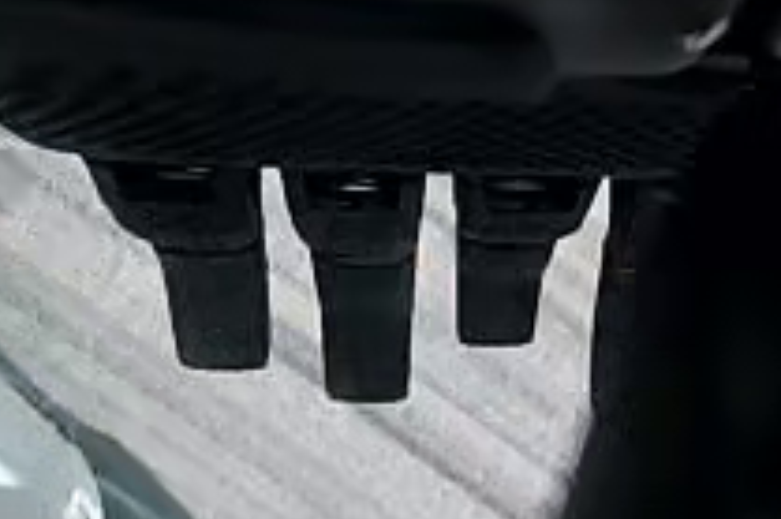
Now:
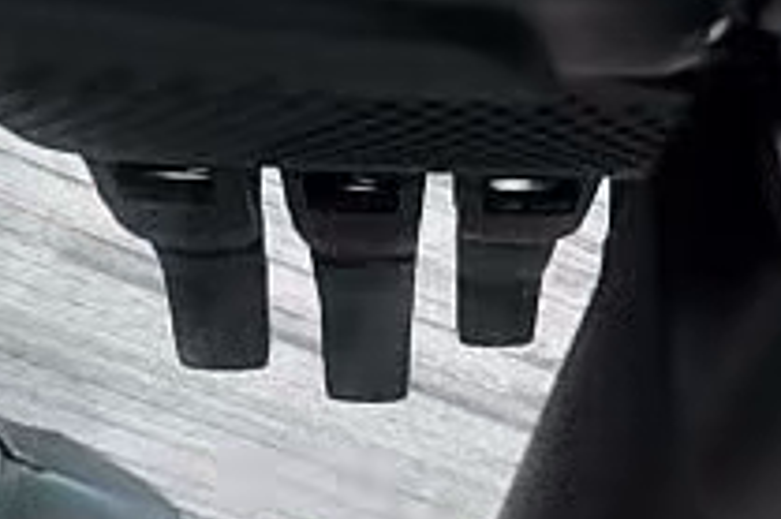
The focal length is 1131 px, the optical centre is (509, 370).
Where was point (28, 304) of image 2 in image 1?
[118, 315]
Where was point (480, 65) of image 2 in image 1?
on the gripper
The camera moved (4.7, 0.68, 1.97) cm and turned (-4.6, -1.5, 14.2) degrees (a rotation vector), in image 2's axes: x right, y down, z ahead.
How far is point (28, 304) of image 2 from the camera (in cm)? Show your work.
In image 1: (118, 315)
Lens distortion: small
Corrected for the turn = (118, 315) rotated by (4.6, 1.5, -14.2) degrees = (137, 319)
Shift in x = 137 - 28 = 109 px
Pixels from centre = 137 - 509 = -372 px
Depth = (focal length × move right - pixels from centre × move ahead) / shift = (1131 × 4.7 - (-372) × 1.97) / 109 = (5315.7 - (-732.84)) / 109 = 6048.54 / 109 = 55.5 cm
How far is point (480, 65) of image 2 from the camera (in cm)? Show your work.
In image 1: it moves with the camera, so can't triangulate
Depth by eye ≈ 6.8 cm
